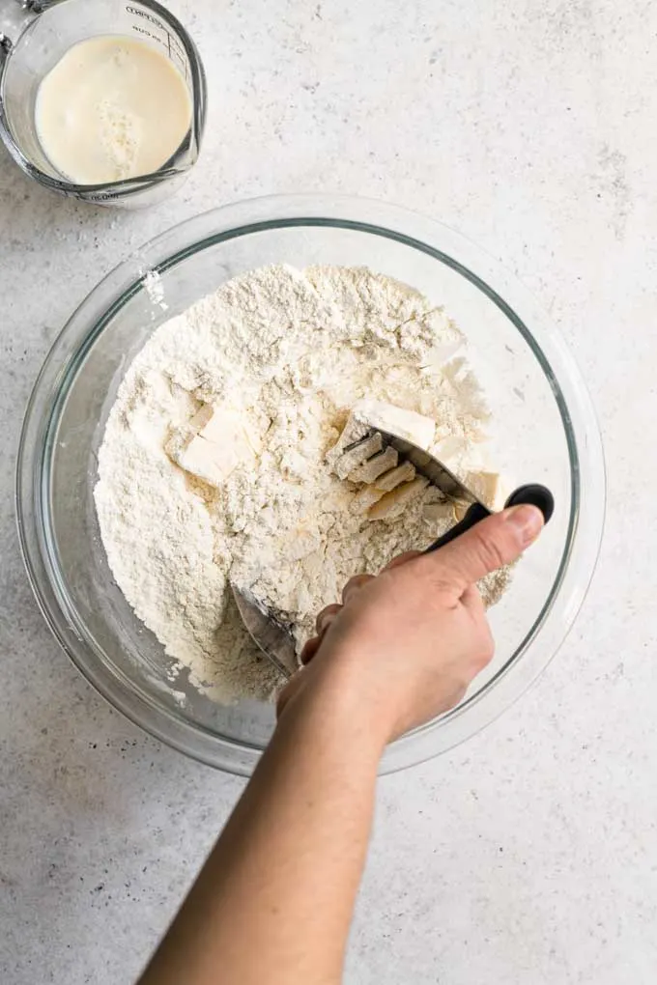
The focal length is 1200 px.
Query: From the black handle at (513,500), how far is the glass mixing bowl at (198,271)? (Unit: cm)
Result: Approx. 19.0 centimeters
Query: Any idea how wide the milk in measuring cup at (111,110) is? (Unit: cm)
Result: Approx. 7.4 centimeters
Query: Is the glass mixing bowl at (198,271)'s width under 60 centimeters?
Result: Yep
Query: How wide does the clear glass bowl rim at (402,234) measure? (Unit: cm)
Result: Approx. 27.2 centimeters
